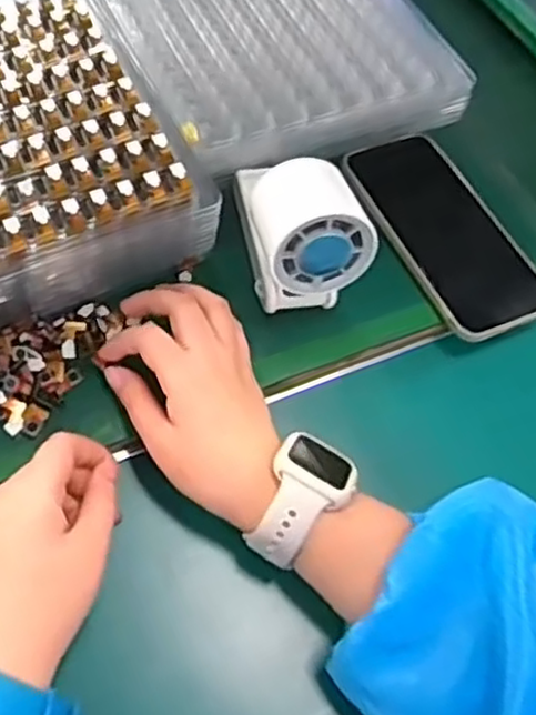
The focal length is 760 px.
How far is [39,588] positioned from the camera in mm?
364

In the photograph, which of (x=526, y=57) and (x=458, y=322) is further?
(x=526, y=57)

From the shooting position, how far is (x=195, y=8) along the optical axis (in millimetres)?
572

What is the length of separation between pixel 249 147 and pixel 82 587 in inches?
12.00

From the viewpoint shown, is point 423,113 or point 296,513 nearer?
point 296,513

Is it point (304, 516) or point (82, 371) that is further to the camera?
point (82, 371)

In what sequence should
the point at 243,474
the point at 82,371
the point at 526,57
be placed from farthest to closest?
1. the point at 526,57
2. the point at 82,371
3. the point at 243,474

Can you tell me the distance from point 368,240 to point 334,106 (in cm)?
16.0

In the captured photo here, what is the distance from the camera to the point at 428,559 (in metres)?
0.383

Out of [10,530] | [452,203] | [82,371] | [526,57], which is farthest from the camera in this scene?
[526,57]

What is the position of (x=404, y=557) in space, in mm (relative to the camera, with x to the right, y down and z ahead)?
(61, 90, 381)

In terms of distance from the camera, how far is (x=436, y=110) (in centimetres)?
57.2

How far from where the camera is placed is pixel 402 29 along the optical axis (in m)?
0.593

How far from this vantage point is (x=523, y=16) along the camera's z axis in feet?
2.198

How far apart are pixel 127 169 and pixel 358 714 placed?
31.3 cm

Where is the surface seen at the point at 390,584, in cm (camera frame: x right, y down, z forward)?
(5.3, 10.1, 37.7)

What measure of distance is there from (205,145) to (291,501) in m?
0.250

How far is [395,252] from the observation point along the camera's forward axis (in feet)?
1.733

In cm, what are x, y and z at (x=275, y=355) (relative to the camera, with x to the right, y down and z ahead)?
(0.3, -0.3, 48.3)

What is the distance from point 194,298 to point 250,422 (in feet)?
0.260

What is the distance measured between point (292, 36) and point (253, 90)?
0.239 feet

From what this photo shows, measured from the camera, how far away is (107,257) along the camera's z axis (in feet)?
1.514

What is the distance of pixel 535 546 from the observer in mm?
392
